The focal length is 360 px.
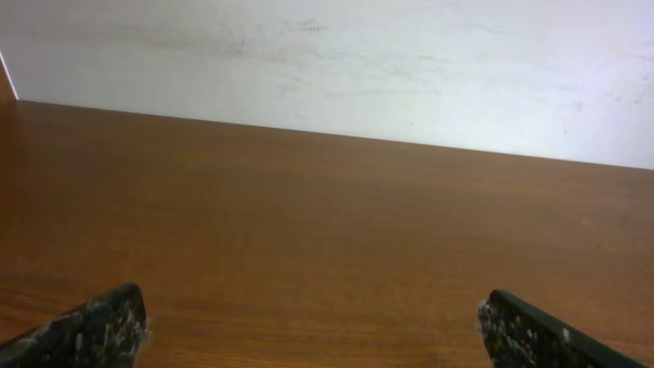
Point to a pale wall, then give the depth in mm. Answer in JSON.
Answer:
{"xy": [331, 48], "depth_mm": 553}

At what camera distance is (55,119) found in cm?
55.9

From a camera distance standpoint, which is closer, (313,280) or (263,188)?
(313,280)

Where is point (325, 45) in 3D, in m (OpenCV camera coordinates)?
(-0.003, -0.216, 0.550)

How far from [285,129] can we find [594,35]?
0.50 metres

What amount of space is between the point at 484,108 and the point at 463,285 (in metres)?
0.36

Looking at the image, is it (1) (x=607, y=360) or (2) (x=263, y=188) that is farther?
(2) (x=263, y=188)

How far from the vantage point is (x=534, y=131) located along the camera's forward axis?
612 mm

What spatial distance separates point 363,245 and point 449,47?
0.35m

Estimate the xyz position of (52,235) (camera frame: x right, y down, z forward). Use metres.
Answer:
(-0.267, 0.050, 0.338)

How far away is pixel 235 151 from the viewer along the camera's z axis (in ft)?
1.74

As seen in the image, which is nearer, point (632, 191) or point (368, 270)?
point (368, 270)

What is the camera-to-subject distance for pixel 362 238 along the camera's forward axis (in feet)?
1.27

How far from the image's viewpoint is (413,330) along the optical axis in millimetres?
294

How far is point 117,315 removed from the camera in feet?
0.26

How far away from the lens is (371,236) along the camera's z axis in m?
0.39

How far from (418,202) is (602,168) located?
0.40 m

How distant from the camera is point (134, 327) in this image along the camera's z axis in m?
0.09
